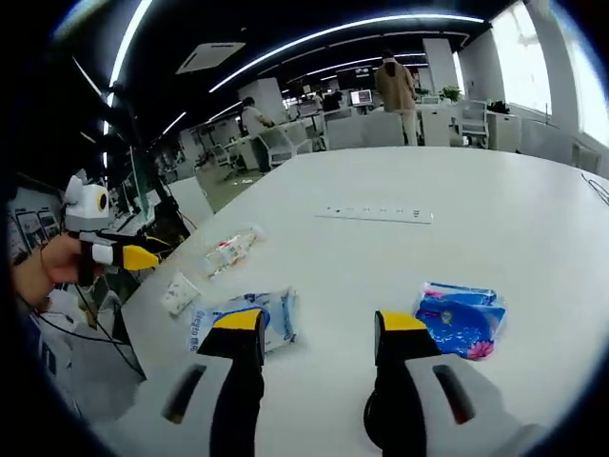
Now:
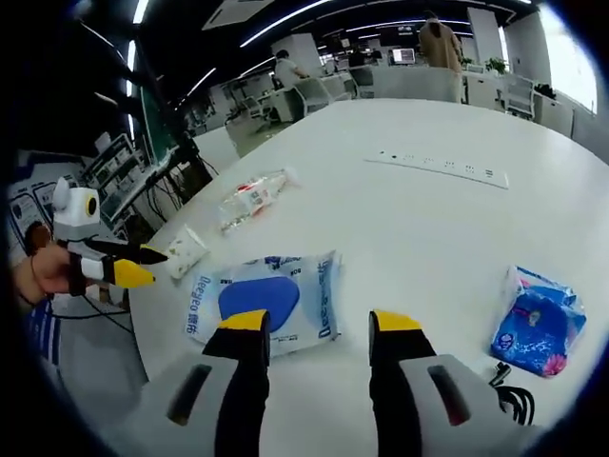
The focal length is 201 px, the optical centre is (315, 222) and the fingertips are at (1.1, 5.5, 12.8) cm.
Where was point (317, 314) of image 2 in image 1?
[281, 327]
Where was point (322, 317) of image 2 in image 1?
[284, 328]
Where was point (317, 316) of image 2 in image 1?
[281, 328]
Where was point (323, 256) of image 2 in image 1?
[283, 291]
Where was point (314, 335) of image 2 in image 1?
[280, 339]
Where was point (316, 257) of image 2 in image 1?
[279, 292]
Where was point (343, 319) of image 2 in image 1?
[299, 329]
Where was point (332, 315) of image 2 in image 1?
[290, 326]
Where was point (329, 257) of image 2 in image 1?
[287, 291]
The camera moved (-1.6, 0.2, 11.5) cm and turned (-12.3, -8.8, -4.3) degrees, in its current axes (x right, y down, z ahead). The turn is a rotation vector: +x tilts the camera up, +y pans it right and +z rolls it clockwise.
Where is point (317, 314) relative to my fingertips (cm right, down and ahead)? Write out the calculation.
Match in image 1: (281, 327)
Lens distortion: too large to triangulate
Depth by eye ≈ 18.0 cm
Right of the camera ≈ 0.2 cm
Down from the camera ≈ 8.9 cm
From the fingertips = (right, down, depth) - fingertips = (0.2, 8.9, 18.0) - (1.1, 5.5, 12.8) = (-0.9, 3.4, 5.2) cm
Between the fingers? no
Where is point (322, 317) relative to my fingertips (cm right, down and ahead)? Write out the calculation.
Match in image 1: (284, 328)
Lens distortion: too large to triangulate
Depth by eye ≈ 17.3 cm
Right of the camera ≈ 0.6 cm
Down from the camera ≈ 8.9 cm
From the fingertips = (right, down, depth) - fingertips = (0.6, 8.9, 17.3) - (1.1, 5.5, 12.8) = (-0.5, 3.4, 4.5) cm
Between the fingers? no
